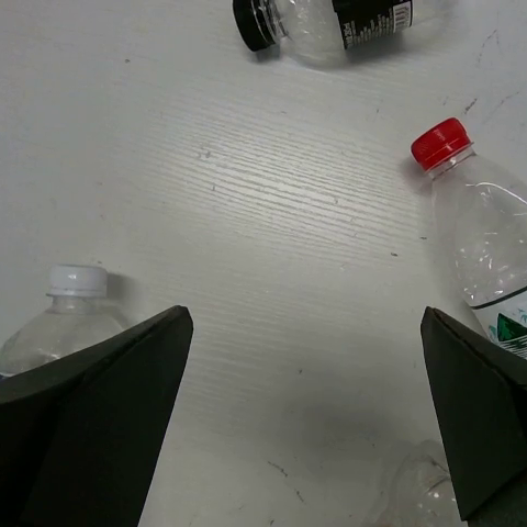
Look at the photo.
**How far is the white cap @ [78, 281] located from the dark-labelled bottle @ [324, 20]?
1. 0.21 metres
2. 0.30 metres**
1

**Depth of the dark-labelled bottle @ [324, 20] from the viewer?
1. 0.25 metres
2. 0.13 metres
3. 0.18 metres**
1

